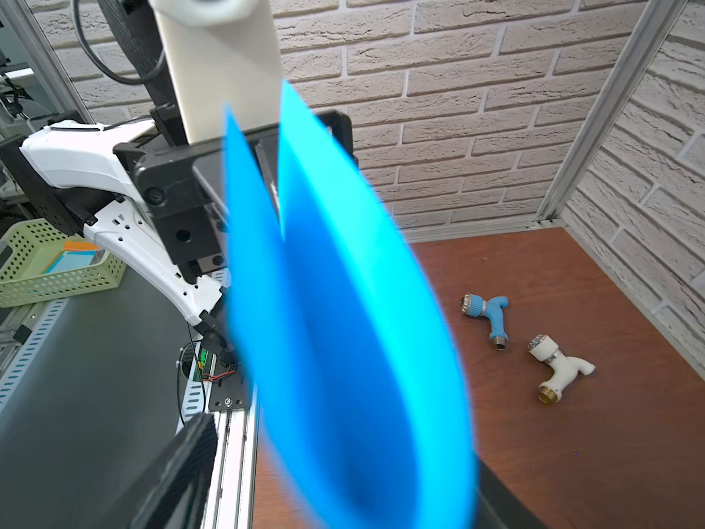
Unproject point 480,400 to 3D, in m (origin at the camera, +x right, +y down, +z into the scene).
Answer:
(0.197, 0.200, 0.498)

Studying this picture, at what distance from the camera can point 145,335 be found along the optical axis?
55.6 cm

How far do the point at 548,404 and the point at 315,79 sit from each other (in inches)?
25.01

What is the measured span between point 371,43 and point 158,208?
1.714 ft

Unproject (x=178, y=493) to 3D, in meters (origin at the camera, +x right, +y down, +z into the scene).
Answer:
(-0.040, 0.048, 0.063)

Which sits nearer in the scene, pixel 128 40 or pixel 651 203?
pixel 128 40

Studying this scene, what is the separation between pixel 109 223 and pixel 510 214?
87.5cm

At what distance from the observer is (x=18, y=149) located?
24.8 cm

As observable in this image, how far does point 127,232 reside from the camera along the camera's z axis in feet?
1.232

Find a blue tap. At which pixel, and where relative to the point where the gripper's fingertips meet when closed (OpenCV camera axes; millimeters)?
[490, 312], offset (260, 33, 487)

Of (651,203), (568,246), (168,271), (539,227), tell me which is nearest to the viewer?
(168,271)

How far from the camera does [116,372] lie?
0.508 meters

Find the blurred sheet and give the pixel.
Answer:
(342,343)

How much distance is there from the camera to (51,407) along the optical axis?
18.29 inches

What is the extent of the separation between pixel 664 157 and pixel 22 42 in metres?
1.094

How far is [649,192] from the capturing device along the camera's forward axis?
61.3cm

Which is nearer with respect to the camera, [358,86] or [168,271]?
[168,271]

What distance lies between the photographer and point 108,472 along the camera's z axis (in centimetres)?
41.2

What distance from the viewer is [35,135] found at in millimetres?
254

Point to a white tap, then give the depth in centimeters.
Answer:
[558,366], 51.9 centimeters
